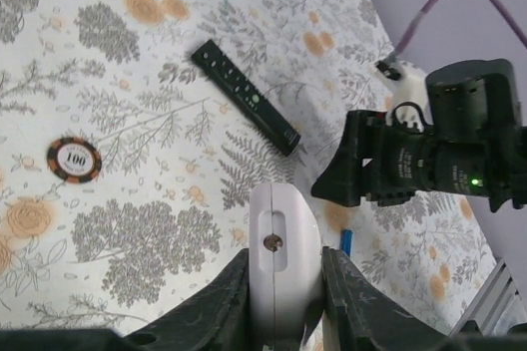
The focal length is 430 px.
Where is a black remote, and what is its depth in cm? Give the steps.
Location: (210, 58)
Opposite edges: (199, 48), (295, 146)
Size in the image = √((295 - 199)² + (146 - 48)²) = 137 px
Physical size ≈ 14.9 cm
Distance = focal length × physical size / size in the image = 430 × 14.9 / 137 = 46.8 cm
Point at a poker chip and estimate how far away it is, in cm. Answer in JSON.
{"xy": [74, 161], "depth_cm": 33.8}
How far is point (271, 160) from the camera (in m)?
0.493
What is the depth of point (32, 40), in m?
0.349
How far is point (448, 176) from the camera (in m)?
0.399
